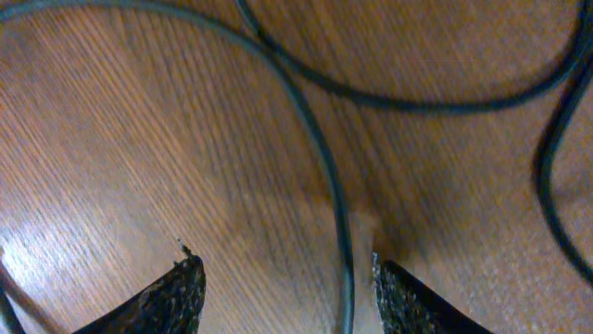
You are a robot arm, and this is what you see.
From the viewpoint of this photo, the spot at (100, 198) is 11 centimeters away.
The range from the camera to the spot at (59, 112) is 11 centimeters.
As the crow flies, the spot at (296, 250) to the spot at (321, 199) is 2 centimeters.
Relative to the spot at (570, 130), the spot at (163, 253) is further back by 2 centimeters.
